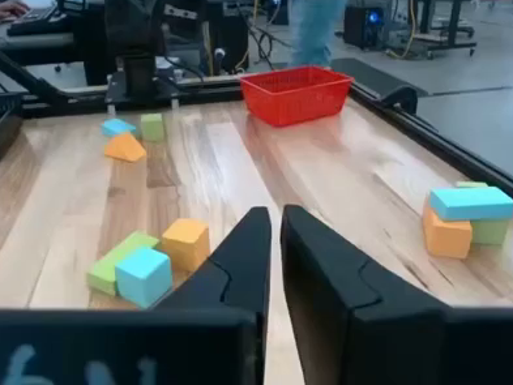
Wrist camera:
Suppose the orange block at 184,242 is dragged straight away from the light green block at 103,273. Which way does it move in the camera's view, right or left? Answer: Right.
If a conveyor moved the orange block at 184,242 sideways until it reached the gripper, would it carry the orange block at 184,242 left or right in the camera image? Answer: Right.
